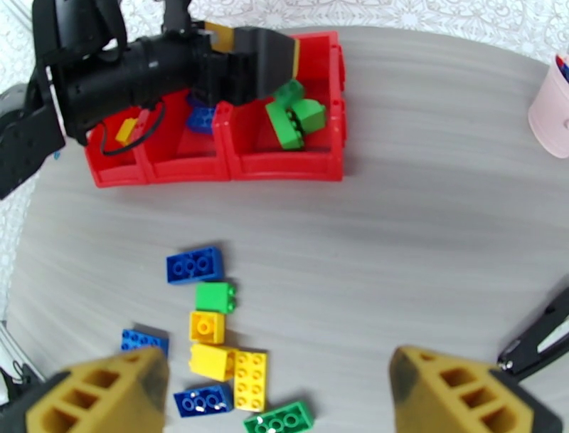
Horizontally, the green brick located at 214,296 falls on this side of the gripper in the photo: left
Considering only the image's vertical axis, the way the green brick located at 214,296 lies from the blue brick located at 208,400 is up.
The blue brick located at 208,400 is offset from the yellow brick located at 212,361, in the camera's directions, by 8 mm to the left, 48 mm down and 4 mm back.
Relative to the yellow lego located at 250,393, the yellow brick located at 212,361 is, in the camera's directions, 35 mm to the left, 36 mm up and 0 mm forward.
